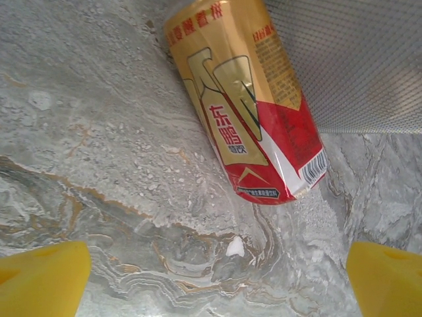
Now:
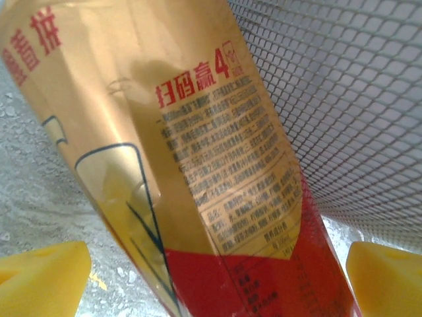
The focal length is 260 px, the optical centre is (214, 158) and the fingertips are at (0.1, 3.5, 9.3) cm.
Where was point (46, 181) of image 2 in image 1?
[158, 99]
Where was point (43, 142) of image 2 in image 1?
[155, 76]
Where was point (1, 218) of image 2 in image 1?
[140, 118]
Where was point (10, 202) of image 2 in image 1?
[143, 109]
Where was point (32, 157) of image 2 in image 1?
[151, 84]
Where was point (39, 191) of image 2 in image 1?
[155, 104]
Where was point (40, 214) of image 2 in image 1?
[156, 117]
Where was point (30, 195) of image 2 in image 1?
[151, 106]
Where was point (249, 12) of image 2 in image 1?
[269, 5]
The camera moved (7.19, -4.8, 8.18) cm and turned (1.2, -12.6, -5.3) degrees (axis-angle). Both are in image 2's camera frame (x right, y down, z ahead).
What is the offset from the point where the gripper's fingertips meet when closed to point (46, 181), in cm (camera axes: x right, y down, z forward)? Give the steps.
In image 1: (158, 99)
Lens distortion: small
With the camera's turn undone = (158, 99) rotated by (-1.2, 12.6, 5.3) degrees = (221, 104)
Parallax in x = 221 - 46 = 175 px
Pixels from centre = 221 - 214 = 7 px
Depth = (focal length * move right - pixels from centre * move ahead) / parallax = (260 * 7.19 - 7 * 8.18) / 175 = (1869.4 - 57.26) / 175 = 1812.14 / 175 = 10.4 cm
Right of the camera = (x - centre x) * depth / focal length = (46 - 214) * 10.4 / 260 = -6.7 cm
Down from the camera = (y - centre y) * depth / focal length = (181 - 158) * 10.4 / 260 = 0.9 cm
From the fingertips = (right, down, depth) - fingertips = (-6.7, 0.9, 10.4) - (0.1, 3.5, 9.3) = (-6.8, -2.6, 1.1) cm
Would closing now pinch that exact spot? no
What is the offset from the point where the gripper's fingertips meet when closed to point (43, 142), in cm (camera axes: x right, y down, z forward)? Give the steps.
In image 1: (155, 76)
Lens distortion: small
With the camera's turn undone = (155, 76) rotated by (-1.2, 12.6, 5.3) degrees = (221, 81)
Parallax in x = 221 - 43 = 178 px
Pixels from centre = 221 - 214 = 7 px
Depth = (focal length * move right - pixels from centre * move ahead) / parallax = (260 * 7.19 - 7 * 8.18) / 178 = (1869.4 - 57.26) / 178 = 1812.14 / 178 = 10.2 cm
Right of the camera = (x - centre x) * depth / focal length = (43 - 214) * 10.2 / 260 = -6.7 cm
Down from the camera = (y - centre y) * depth / focal length = (142 - 158) * 10.2 / 260 = -0.6 cm
From the fingertips = (right, down, depth) - fingertips = (-6.7, -0.6, 10.2) - (0.1, 3.5, 9.3) = (-6.8, -4.1, 0.9) cm
Would closing now pinch that exact spot? no
